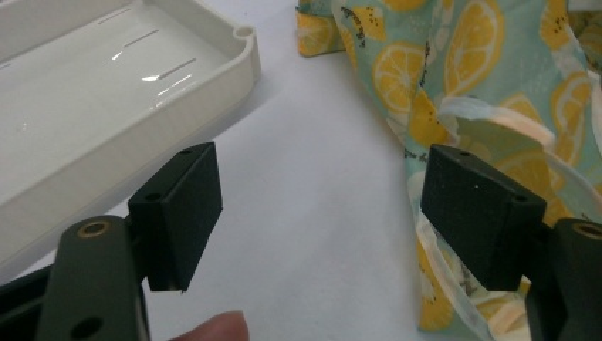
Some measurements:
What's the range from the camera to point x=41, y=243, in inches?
7.0 inches
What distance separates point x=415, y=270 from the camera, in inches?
6.4 inches
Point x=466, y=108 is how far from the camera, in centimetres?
12.4 centimetres
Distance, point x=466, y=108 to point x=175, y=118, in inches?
6.4 inches
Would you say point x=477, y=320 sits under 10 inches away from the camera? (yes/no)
yes
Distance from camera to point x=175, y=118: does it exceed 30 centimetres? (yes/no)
no
